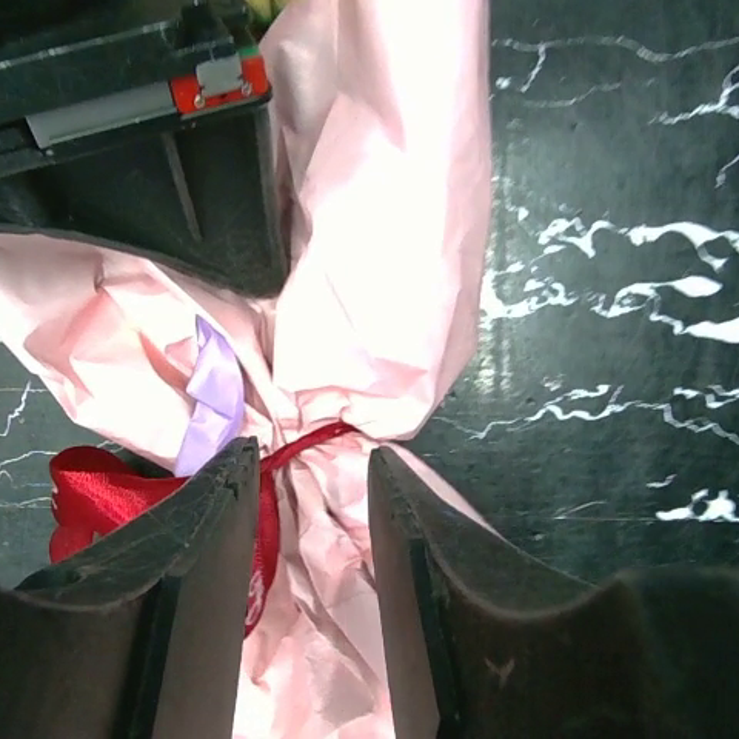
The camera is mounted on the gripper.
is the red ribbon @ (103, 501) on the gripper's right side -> No.
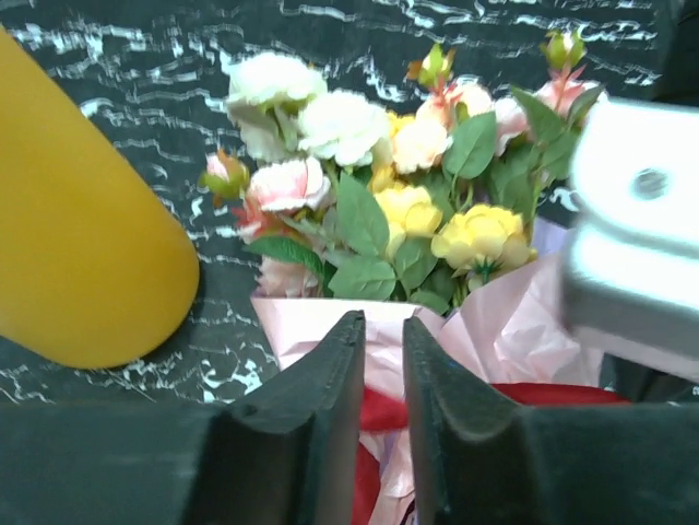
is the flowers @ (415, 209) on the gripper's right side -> Yes.
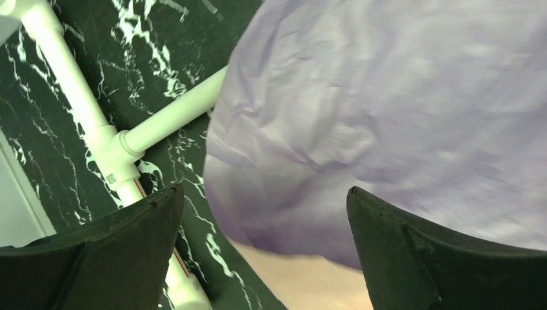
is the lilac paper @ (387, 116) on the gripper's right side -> Yes.
